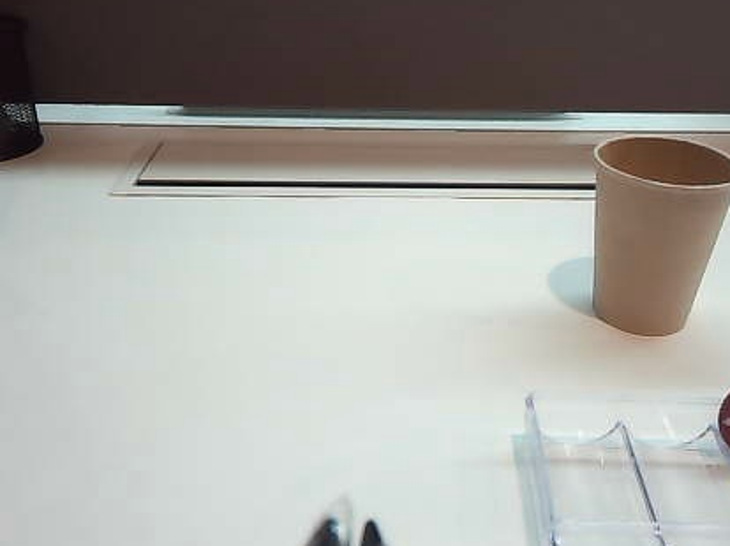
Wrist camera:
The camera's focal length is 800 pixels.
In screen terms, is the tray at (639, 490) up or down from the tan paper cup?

down

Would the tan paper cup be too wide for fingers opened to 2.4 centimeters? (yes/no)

yes

